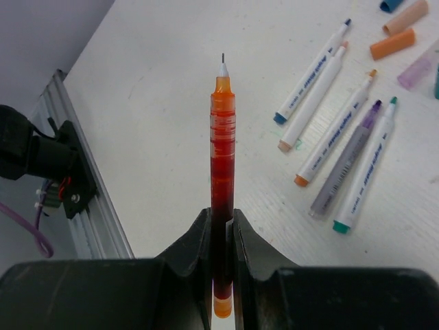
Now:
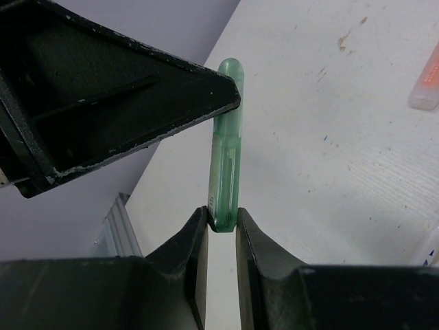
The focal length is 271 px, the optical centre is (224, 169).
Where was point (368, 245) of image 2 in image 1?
[284, 60]
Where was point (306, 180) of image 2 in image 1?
[243, 19]
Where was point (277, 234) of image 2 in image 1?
[210, 70]
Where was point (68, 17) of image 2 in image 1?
moved
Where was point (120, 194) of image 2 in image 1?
[58, 71]
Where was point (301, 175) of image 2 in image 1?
[239, 16]
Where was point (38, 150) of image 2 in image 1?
moved
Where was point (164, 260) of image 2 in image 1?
on the gripper
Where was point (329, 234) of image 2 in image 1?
[254, 59]
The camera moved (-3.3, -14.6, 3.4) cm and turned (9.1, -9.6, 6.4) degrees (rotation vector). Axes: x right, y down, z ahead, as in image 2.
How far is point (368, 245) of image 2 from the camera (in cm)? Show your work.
Match in image 1: (284, 60)
Lens distortion: small
Without the rotation = (284, 60) rotated by (-9.1, 9.6, -6.4) degrees = (319, 95)
Parallax in y = 95 - 245 = -150 px
Pixels from centre = 95 - 169 = -74 px
Depth = (focal length * move down - pixels from centre * move ahead) / parallax = (271 * (-14.6) - (-74) * 3.4) / (-150) = (-3956.6 - (-251.6)) / (-150) = -3705 / (-150) = 24.7 cm
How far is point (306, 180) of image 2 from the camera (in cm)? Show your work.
Match in image 1: (243, 19)
Lens distortion: small
Without the rotation = (243, 19) rotated by (-9.1, 9.6, -6.4) degrees = (273, 65)
Parallax in y = 65 - 180 = -115 px
Pixels from centre = 65 - 169 = -104 px
Depth = (focal length * move down - pixels from centre * move ahead) / parallax = (271 * (-14.6) - (-104) * 3.4) / (-115) = (-3956.6 - (-353.6)) / (-115) = -3603 / (-115) = 31.3 cm
